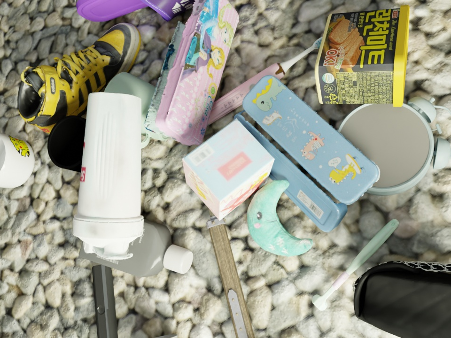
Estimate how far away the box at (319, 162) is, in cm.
57.1
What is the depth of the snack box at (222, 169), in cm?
58.4
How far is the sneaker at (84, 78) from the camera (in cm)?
70.7
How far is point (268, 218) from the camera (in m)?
0.57
